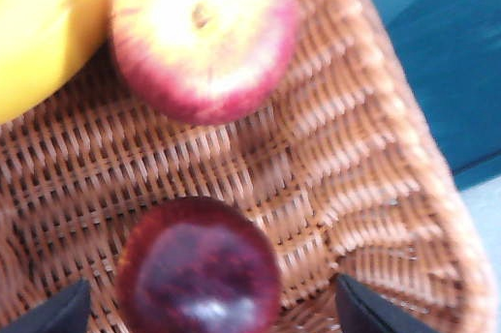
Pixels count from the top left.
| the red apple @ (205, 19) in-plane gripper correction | left by 0.2 inches / up by 2.8 inches |
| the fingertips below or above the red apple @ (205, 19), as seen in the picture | below |
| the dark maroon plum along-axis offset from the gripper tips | 0.7 inches |
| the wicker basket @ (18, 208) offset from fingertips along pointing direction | 2.8 inches |
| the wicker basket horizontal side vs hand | left |
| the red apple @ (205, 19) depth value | 5.8 inches |
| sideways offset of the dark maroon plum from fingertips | left by 0.2 inches |
